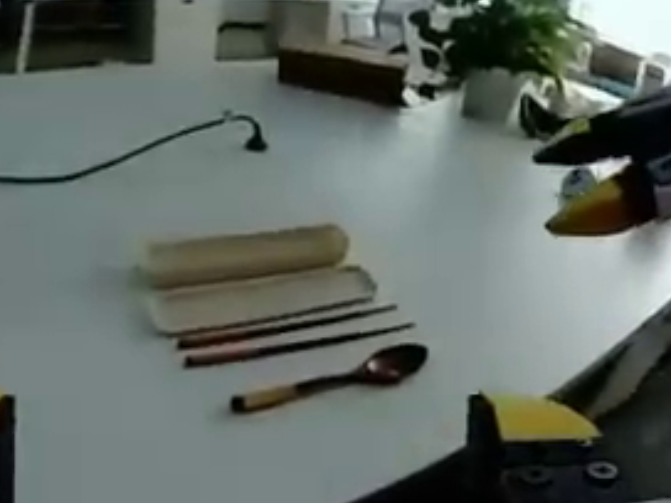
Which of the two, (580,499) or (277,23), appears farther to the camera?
(277,23)

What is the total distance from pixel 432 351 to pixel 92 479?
33.4 centimetres

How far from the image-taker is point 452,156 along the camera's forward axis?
3.271 feet

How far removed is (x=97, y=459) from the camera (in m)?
0.34

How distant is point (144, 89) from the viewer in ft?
3.52

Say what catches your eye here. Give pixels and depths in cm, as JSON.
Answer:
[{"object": "potted plant", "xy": [506, 30], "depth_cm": 115.9}, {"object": "beige cutlery case lid", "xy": [247, 252], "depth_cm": 58.4}, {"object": "white table", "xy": [60, 430], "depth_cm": 35.2}, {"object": "wooden spoon", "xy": [336, 378], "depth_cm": 45.9}]

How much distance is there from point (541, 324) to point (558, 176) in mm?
520

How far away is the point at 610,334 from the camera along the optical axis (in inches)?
22.33

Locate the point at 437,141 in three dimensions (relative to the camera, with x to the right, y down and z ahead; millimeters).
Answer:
(217, -223, 1060)

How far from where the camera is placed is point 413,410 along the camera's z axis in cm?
44.3

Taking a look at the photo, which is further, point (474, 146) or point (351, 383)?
point (474, 146)

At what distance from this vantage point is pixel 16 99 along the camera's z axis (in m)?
0.93

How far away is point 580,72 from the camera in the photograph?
7.045ft

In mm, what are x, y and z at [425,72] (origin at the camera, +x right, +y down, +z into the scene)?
(241, -451, 1278)

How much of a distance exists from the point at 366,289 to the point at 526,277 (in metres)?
0.23

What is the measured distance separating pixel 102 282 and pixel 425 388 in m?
0.34

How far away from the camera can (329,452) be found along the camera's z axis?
394 mm

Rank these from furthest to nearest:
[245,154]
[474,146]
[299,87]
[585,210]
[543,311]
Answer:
[299,87] → [474,146] → [245,154] → [543,311] → [585,210]
